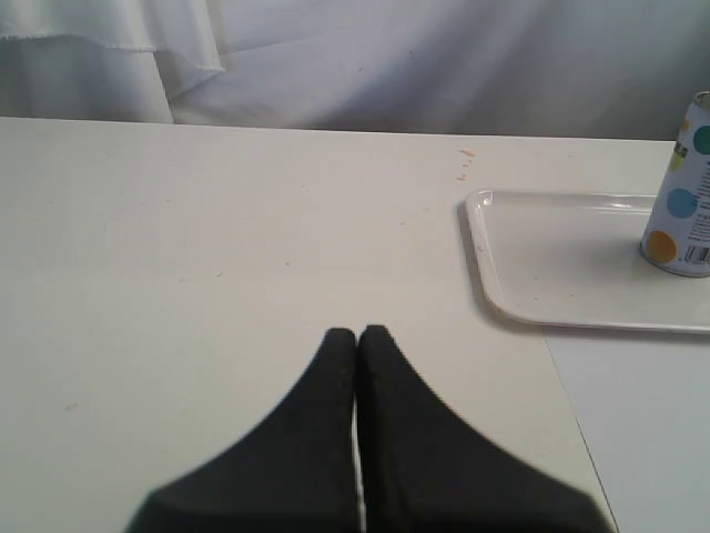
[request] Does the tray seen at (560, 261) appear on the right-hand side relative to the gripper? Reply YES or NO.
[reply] YES.
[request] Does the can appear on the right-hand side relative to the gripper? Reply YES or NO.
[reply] YES.
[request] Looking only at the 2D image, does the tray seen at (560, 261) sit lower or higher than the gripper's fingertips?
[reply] Higher.
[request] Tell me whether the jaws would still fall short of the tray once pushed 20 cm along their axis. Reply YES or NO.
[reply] YES.
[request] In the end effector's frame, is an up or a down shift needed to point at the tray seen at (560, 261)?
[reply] Down.
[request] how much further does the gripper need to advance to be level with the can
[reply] ~31.8 cm.
